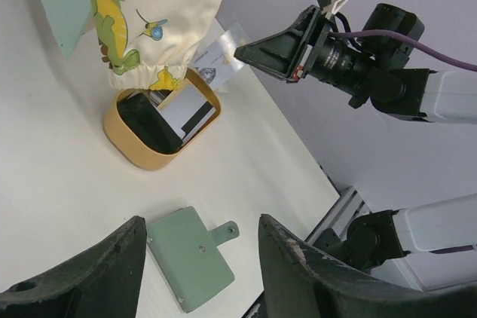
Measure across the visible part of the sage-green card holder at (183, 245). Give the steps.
Actual size ~ 10.4 cm
Edge pixels: (179, 210), (221, 290)
Size in the image = sqrt((221 - 179)**2 + (290 - 210)**2) = 90 px
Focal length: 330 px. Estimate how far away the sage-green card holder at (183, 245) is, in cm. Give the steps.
Distance = focal length * actual size / size in the image = 330 * 10.4 / 90 = 38.1 cm
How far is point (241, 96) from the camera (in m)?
0.64
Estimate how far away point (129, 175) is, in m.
0.39
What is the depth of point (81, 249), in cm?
31.2
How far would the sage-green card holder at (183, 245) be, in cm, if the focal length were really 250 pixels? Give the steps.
Distance = focal length * actual size / size in the image = 250 * 10.4 / 90 = 28.9 cm
